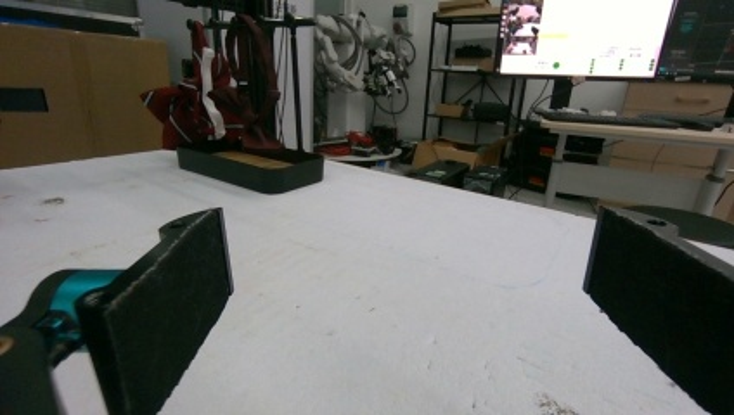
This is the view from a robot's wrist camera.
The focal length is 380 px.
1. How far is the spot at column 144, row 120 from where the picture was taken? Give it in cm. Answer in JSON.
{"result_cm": 173.9}
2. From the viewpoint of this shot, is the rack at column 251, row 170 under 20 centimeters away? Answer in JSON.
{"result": false}
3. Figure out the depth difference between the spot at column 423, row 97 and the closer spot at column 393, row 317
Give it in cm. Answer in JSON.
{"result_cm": 317.1}
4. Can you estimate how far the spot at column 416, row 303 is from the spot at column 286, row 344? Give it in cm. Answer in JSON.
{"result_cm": 8.4}
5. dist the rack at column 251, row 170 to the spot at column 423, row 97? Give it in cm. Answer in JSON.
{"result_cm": 317.7}
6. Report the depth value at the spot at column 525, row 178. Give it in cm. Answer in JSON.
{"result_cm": 271.7}
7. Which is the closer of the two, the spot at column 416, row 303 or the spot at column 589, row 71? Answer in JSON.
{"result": "spot at column 416, row 303"}
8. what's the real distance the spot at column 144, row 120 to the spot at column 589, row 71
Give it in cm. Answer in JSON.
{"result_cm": 194.7}
